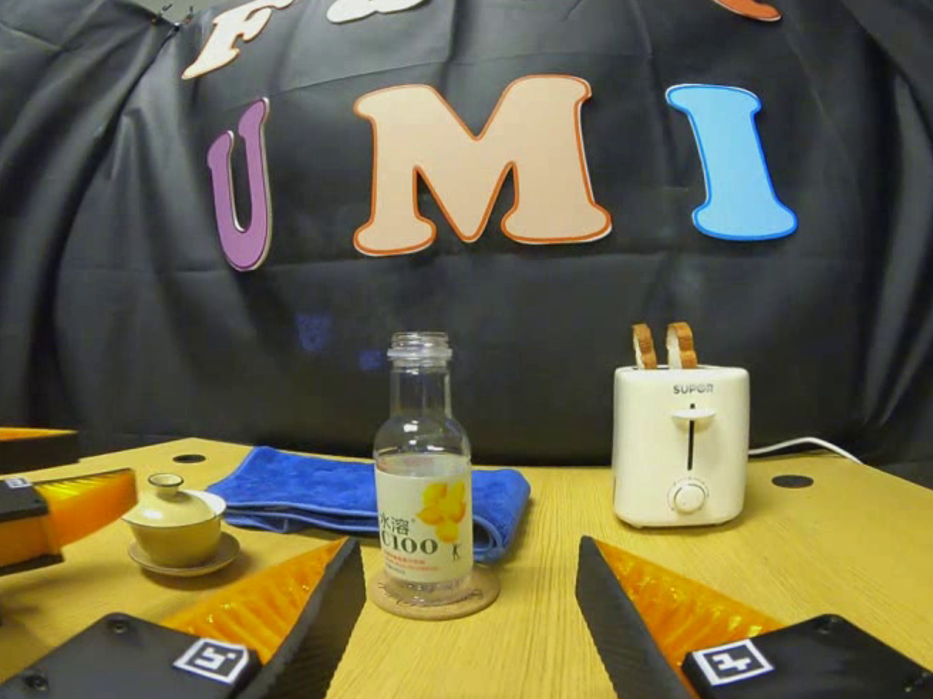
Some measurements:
- Jaw opening for the bottle at x=420, y=443?
- 58 mm.
- Depth to the coaster at x=484, y=583, please.
- 299 mm.
- What is the true 3D distance from the white toaster at x=680, y=405 to the small pale-yellow ceramic teacup at x=174, y=522?
- 419 mm.
